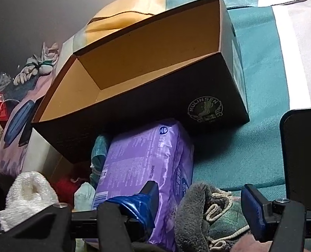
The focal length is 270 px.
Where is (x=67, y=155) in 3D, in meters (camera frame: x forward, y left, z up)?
(0.459, 0.155, -0.051)

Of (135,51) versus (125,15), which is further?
(125,15)

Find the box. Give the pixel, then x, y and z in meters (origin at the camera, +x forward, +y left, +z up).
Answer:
(144, 88), at (0.313, 0.012, 0.042)

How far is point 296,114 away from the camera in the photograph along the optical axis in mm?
165

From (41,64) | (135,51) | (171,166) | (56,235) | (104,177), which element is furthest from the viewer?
(41,64)

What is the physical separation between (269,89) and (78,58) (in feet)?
1.27

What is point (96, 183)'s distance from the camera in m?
0.35

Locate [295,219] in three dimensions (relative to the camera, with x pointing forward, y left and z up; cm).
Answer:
(7.4, -4.3, -3.0)

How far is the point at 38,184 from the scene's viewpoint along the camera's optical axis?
29.6 centimetres

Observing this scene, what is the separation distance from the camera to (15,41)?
975 mm

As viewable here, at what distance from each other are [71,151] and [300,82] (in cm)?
37.3

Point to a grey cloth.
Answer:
(196, 225)

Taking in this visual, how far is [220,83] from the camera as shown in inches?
11.90

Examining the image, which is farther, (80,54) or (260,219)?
(80,54)

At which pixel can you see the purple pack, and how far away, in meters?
(144, 166), 0.291 meters

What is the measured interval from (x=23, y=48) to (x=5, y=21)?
0.14 m

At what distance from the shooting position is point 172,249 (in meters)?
0.25

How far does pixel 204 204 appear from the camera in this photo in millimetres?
236

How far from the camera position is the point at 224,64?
0.28m

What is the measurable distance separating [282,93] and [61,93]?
38.3 centimetres
